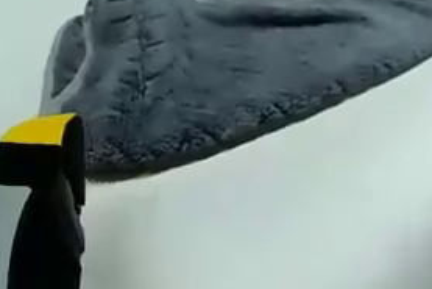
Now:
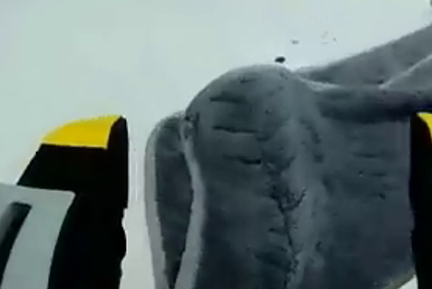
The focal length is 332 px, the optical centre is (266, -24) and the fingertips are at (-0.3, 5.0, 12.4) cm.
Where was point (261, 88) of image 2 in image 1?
out of view
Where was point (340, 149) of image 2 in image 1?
[206, 37]
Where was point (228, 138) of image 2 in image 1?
[115, 5]
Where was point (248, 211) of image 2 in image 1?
[118, 52]
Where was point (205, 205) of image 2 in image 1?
[90, 61]
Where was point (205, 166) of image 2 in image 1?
[96, 34]
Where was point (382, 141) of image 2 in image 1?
[244, 38]
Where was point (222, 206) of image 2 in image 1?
[100, 53]
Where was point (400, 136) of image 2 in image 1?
[259, 36]
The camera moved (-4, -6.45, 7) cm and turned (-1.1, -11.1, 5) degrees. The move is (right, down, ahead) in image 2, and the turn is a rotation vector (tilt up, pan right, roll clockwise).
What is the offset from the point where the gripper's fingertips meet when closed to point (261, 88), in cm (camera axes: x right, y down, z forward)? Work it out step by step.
Match in image 1: out of view, so can't triangulate
Depth ≈ 18.2 cm
Right of the camera ≈ -0.3 cm
Down from the camera ≈ 6.4 cm
Offset = (right, down, depth) - fingertips = (-0.3, 6.4, 18.2) - (-0.3, 5.0, 12.4) = (0.0, 1.4, 5.8) cm
If I closed now, would that point be between the fingertips? no
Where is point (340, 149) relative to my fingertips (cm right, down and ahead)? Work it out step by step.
Match in image 1: (206, 37)
Lens distortion: too large to triangulate
Depth ≈ 18.6 cm
Right of the camera ≈ 4.7 cm
Down from the camera ≈ 10.9 cm
Offset = (right, down, depth) - fingertips = (4.7, 10.9, 18.6) - (-0.3, 5.0, 12.4) = (5.0, 5.9, 6.2) cm
If I closed now, would that point be between the fingertips? no
